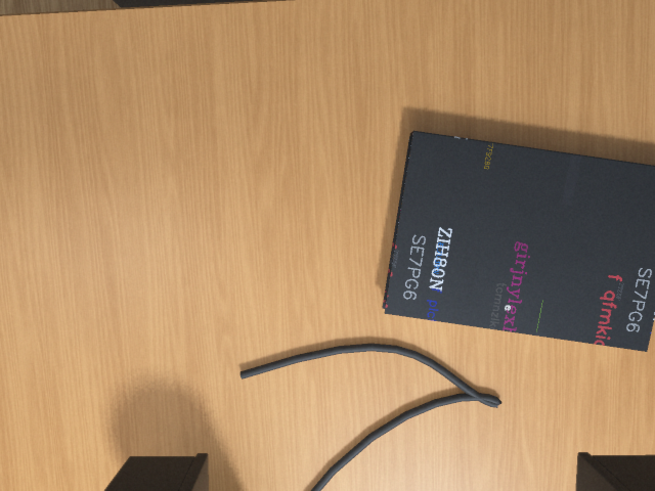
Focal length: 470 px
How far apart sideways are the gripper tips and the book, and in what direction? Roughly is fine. 13 centimetres right
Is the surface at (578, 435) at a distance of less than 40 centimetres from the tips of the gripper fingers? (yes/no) yes
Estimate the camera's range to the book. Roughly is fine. 32 centimetres
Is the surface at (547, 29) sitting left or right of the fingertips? right
